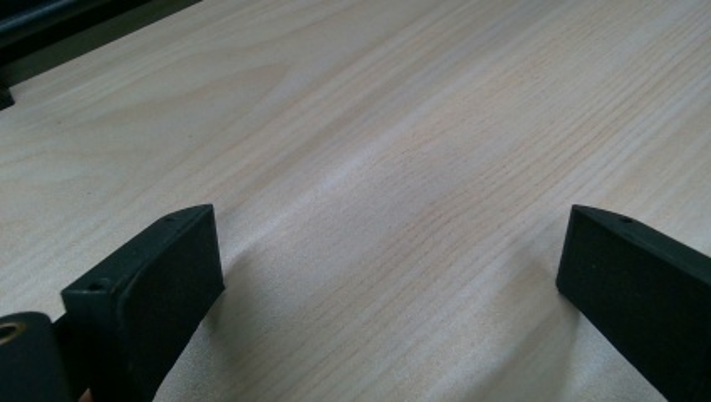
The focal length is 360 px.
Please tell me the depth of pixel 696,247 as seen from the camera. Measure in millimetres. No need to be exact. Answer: 128
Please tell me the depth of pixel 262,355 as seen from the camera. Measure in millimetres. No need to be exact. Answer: 110
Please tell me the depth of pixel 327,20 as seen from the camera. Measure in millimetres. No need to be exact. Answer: 186
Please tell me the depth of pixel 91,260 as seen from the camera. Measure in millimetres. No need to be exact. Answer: 125
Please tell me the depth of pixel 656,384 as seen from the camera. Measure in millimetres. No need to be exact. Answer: 71
